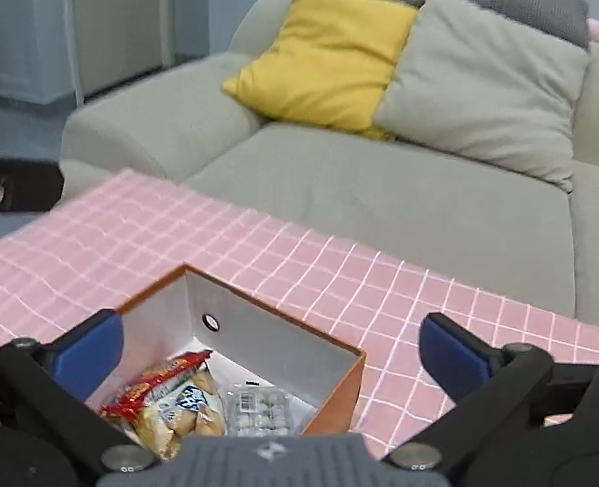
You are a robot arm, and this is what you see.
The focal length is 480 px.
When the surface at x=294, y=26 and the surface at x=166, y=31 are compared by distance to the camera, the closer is the surface at x=294, y=26.
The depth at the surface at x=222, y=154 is 39.2 inches.
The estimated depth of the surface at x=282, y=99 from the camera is 41.6 inches.
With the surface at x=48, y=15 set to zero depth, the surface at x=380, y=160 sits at -39.2 inches.
